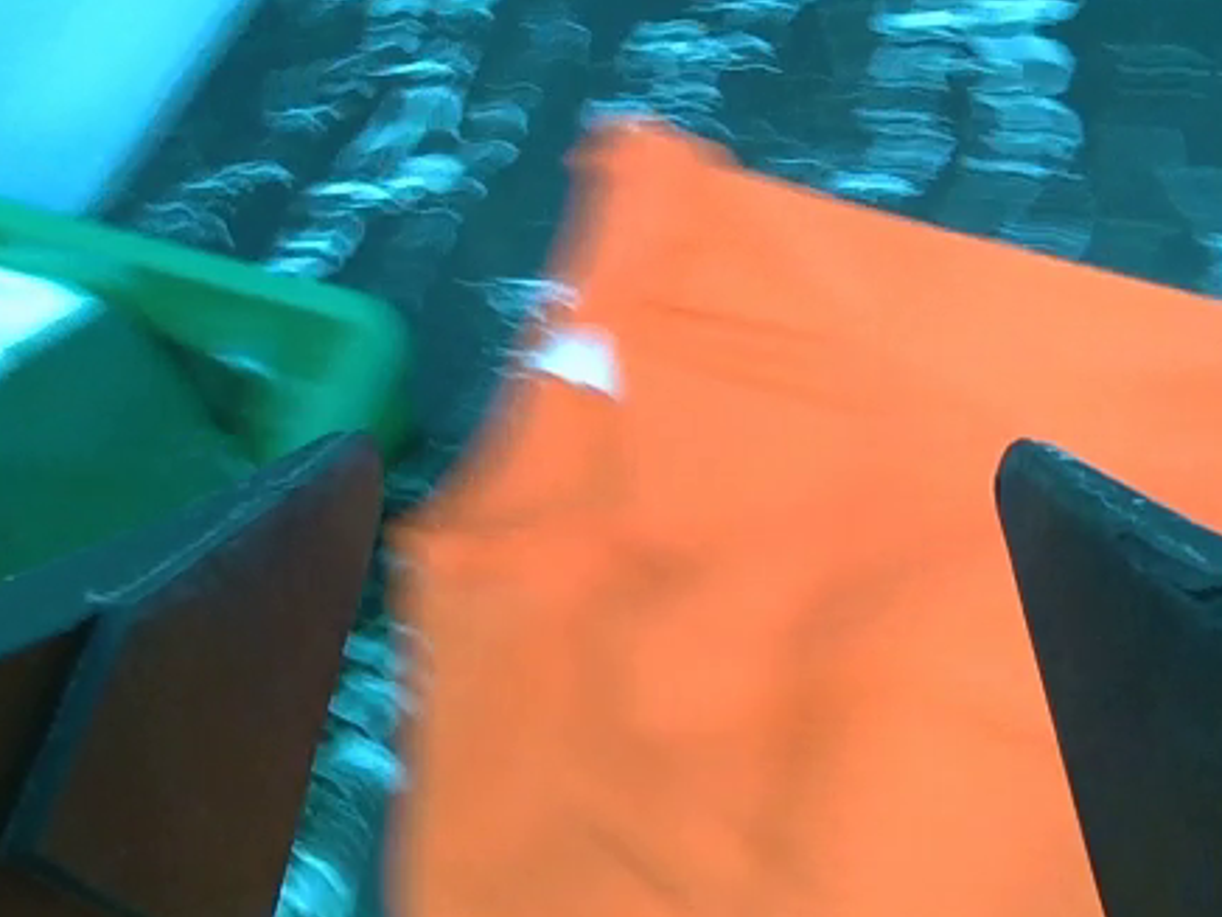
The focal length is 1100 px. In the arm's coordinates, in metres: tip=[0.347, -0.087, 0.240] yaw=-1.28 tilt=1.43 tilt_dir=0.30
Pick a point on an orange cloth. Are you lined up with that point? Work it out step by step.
Orange cloth: at (732, 741)
Going straight down, the gripper lands at: (731, 778)
Error right in the image ≈ 0.000 m
Error up in the image ≈ 0.010 m
Image right, in the arm's axes = (cos(yaw), sin(yaw)) = (cos(-1.28), sin(-1.28)) = (0.287, -0.958)
Image up, in the arm's axes = (-sin(yaw), cos(yaw)) = (0.958, 0.287)
Move = error right * image right + error up * image up = 0.000 * (0.287, -0.958) + 0.010 * (0.958, 0.287) = (0.010, 0.003) m
Goal = tip + move = (0.347, -0.087) + (0.010, 0.003) = (0.357, -0.084) m
Distance to move = sqrt(0.010^2 + 0.003^2) = 0.010 m
Lined up (within 0.02 m)? 0.010 < 0.02, so yes
